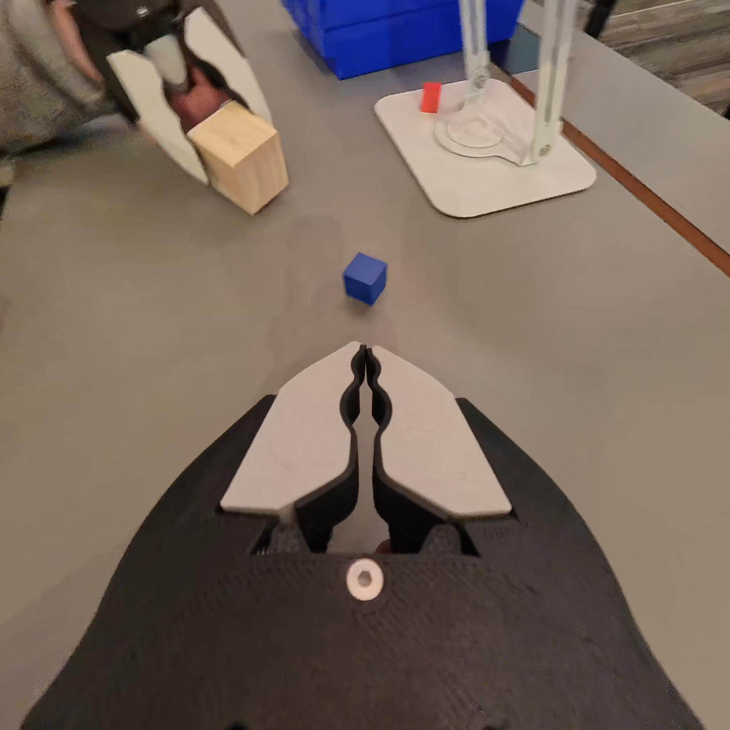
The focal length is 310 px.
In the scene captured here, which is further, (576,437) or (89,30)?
(89,30)

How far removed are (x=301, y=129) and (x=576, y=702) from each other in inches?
18.09

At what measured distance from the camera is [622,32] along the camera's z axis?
2.143 m

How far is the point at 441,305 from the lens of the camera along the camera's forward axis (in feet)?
0.795

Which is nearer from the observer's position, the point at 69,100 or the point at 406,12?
the point at 69,100

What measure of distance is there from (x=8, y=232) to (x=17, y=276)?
65mm

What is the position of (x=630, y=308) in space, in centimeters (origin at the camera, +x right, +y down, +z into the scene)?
(20.4, -4.4, 23.5)

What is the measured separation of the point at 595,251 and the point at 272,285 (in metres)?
0.276

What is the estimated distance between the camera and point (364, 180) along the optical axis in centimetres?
31.2

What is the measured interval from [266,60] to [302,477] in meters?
0.597

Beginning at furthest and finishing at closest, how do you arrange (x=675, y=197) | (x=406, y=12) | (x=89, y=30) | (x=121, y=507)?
(x=406, y=12) > (x=675, y=197) > (x=89, y=30) > (x=121, y=507)

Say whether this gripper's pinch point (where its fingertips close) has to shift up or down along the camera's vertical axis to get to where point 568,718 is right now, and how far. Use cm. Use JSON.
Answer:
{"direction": "down", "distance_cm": 5.1}

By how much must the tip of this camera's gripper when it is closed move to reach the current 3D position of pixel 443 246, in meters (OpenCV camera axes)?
(0.069, -0.097, 0.125)

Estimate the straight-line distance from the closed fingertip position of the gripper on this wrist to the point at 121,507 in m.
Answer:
0.179

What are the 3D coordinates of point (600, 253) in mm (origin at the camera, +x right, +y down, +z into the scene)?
(200, -95, 260)

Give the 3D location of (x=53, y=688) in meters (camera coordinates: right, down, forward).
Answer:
(-0.043, 0.044, 0.042)

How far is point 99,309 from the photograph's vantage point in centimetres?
25.0

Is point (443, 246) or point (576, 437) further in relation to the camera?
point (443, 246)

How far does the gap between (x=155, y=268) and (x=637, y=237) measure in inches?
16.61

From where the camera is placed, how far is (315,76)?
40.8 centimetres

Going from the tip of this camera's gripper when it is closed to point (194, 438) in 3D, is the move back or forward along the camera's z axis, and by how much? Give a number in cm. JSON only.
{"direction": "forward", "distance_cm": 5.7}

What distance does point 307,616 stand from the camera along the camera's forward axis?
1.81 inches

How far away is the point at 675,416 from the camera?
198 mm

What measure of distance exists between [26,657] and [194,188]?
366mm

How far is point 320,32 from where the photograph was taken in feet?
1.172

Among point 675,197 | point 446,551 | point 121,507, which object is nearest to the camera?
point 446,551

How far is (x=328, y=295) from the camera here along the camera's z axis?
25.0 centimetres
